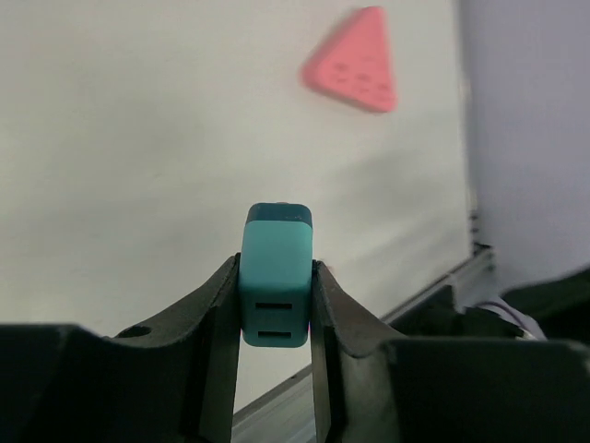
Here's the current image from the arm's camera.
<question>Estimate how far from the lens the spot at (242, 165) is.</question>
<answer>The camera is separated from the spot at (242, 165) by 0.400 metres.</answer>
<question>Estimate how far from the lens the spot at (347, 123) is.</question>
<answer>The camera is separated from the spot at (347, 123) by 0.497 metres.</answer>
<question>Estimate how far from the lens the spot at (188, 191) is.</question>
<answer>The camera is separated from the spot at (188, 191) by 0.362 metres.</answer>
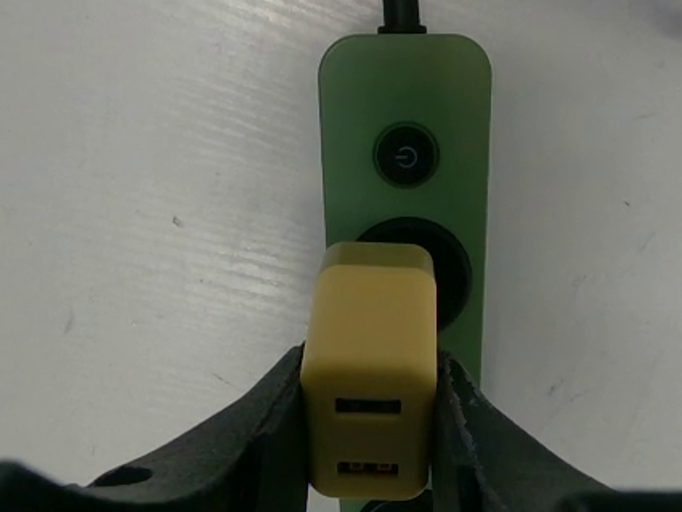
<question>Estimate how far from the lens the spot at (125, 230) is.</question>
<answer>The camera is separated from the spot at (125, 230) by 0.207 metres.</answer>
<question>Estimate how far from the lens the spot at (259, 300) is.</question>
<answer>The camera is separated from the spot at (259, 300) by 0.212 metres.</answer>
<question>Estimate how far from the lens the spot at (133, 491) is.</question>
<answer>The camera is separated from the spot at (133, 491) by 0.066 metres.</answer>
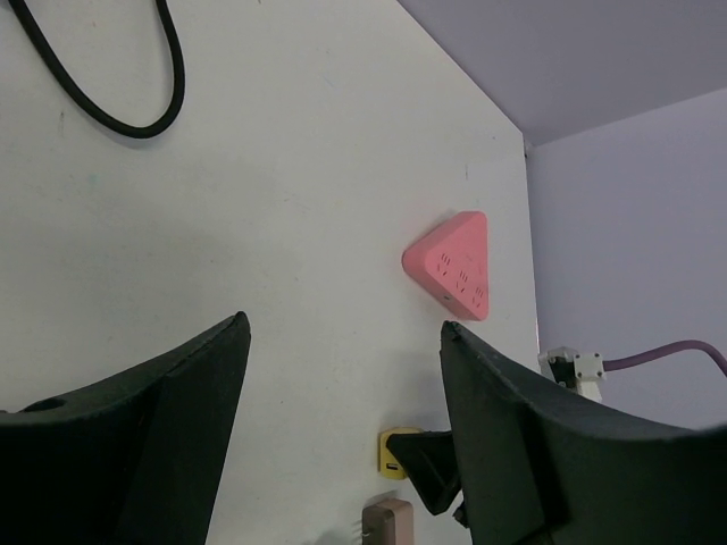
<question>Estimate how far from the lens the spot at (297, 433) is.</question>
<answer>The camera is separated from the spot at (297, 433) by 0.345 metres.</answer>
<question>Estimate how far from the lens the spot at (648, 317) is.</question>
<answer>The camera is separated from the spot at (648, 317) by 0.735 metres.</answer>
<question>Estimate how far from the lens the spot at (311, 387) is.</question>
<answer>The camera is separated from the spot at (311, 387) by 0.363 metres.</answer>
